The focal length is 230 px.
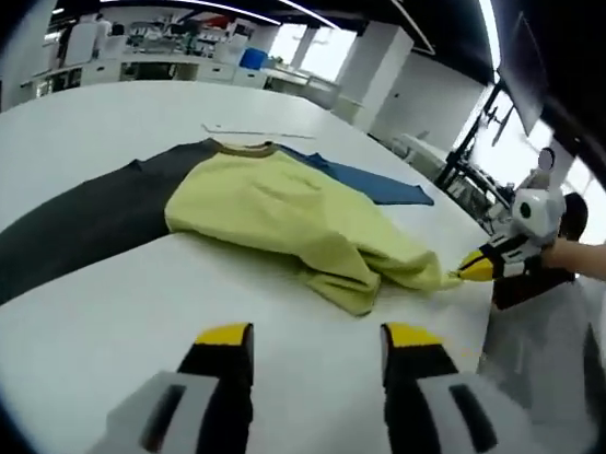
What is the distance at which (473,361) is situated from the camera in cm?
19.4

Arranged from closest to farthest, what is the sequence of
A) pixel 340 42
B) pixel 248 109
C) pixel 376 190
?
1. pixel 376 190
2. pixel 248 109
3. pixel 340 42

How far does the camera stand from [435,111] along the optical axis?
12.655ft

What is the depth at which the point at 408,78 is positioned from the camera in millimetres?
4026

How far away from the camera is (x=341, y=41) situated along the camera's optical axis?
4409 millimetres

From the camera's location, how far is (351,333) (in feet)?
0.62

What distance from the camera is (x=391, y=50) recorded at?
312.9 cm

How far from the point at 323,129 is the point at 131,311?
722mm

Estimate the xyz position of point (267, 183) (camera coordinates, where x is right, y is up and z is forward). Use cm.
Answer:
(-5.0, 6.1, 31.5)

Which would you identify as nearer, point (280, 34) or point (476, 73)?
point (476, 73)

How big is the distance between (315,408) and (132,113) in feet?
1.96

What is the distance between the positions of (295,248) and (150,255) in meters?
0.13

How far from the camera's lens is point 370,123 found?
14.062ft

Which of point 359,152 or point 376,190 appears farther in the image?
point 359,152

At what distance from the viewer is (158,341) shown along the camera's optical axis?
0.12m

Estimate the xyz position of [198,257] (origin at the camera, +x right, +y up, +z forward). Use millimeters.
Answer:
(-94, -27, 192)

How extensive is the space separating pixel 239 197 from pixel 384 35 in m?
4.82

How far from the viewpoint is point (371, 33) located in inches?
125.91

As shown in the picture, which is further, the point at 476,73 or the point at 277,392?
the point at 476,73

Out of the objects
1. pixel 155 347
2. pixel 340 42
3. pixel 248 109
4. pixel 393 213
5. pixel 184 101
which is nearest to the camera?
pixel 155 347

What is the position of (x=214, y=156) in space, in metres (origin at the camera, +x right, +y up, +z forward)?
(-0.135, 0.106, 0.322)

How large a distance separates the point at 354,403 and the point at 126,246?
234 mm

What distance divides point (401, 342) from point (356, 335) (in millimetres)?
114
